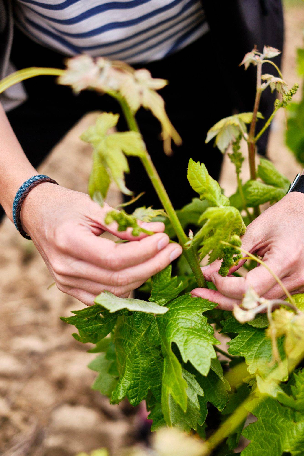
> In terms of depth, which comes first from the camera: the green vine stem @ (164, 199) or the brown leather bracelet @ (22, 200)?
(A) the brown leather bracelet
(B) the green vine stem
(B) the green vine stem
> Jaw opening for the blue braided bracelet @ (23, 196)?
0.007 metres
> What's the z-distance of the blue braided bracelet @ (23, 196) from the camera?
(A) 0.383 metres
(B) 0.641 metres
(A) 0.383 metres
